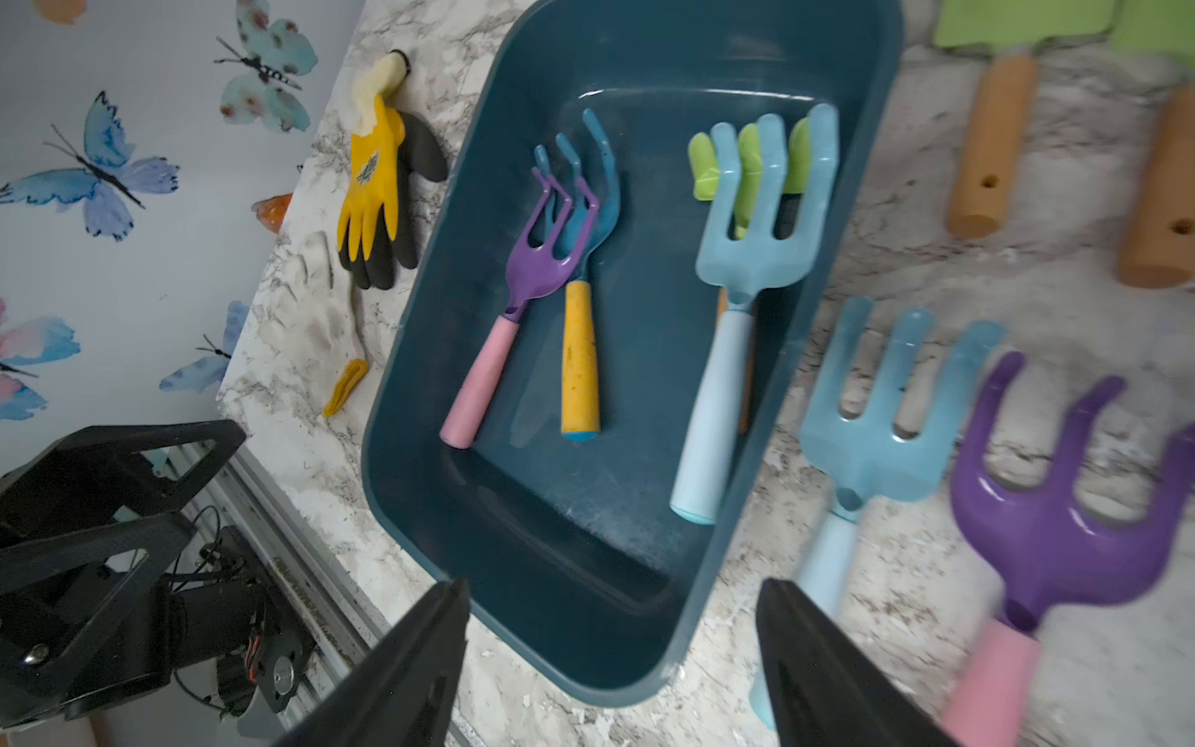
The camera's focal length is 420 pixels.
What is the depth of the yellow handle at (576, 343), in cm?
27.2
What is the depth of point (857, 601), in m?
0.214
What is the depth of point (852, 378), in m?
0.230
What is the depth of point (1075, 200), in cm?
19.9
